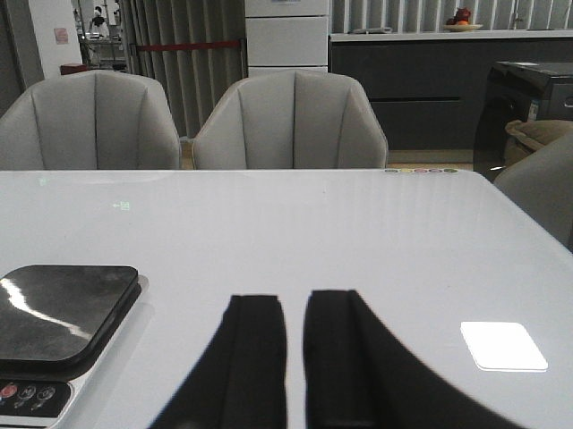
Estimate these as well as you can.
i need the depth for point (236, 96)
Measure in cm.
113.6
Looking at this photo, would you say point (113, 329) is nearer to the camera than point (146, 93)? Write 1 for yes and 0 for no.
1
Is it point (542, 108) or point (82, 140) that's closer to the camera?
point (82, 140)
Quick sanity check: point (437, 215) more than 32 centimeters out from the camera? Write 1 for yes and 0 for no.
1
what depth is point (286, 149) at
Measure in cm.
116.2
